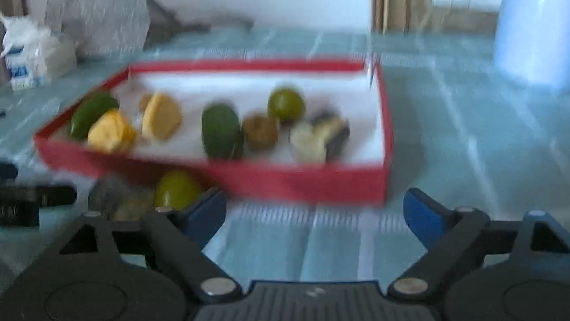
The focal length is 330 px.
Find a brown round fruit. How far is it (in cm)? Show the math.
Location: (261, 131)
Edges: (255, 113), (267, 149)
Size in pixels = √((267 - 255)² + (149 - 113)²) = 38 px
True size ≈ 3.1 cm
Depth = focal length × true size / size in pixels = 330 × 3.1 / 38 = 26.9 cm
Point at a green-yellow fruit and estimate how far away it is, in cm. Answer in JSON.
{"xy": [175, 189], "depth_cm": 18.2}
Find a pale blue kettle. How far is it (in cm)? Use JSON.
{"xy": [549, 5], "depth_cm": 35.1}
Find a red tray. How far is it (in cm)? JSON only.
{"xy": [306, 182], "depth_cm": 19.7}
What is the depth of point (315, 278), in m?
0.160
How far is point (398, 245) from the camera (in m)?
0.178
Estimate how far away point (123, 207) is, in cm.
16.4
